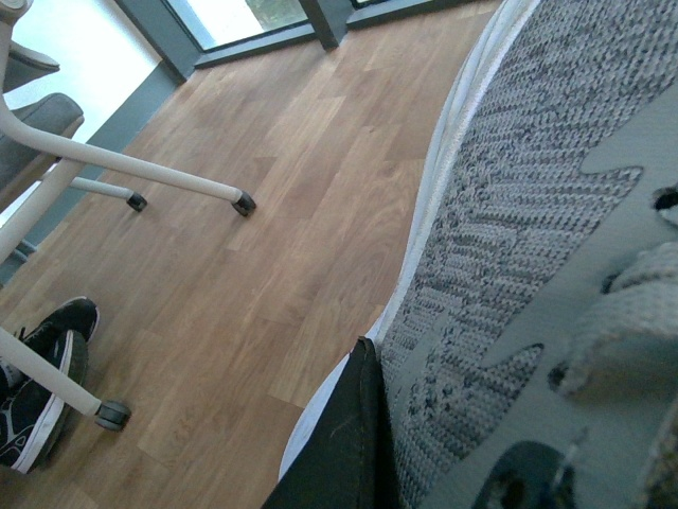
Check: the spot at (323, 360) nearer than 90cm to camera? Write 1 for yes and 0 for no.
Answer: 1
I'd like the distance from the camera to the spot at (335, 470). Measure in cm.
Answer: 6.0cm
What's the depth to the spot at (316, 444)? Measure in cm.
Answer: 6.4cm
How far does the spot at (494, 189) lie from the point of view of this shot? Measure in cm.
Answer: 7.7cm
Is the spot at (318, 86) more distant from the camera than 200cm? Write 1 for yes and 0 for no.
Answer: 0
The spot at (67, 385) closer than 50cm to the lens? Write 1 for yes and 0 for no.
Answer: 0
